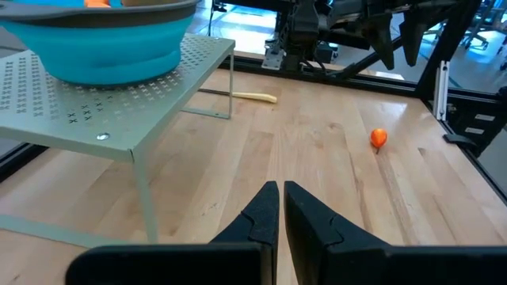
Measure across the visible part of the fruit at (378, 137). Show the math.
Real size ≈ 4.0 cm
Edge pixels: (378, 128), (378, 150)
Size in pixels = 150 − 128 = 22 px
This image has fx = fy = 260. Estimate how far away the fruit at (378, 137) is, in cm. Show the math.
Distance = focal length × real size / size in pixels = 260 × 4.0 / 22 = 47.3 cm
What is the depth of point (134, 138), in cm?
19.8
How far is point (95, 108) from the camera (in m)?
0.228
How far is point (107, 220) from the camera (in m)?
0.310
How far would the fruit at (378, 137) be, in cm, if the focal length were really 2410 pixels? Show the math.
Distance = focal length × real size / size in pixels = 2410 × 4.0 / 22 = 438.2 cm
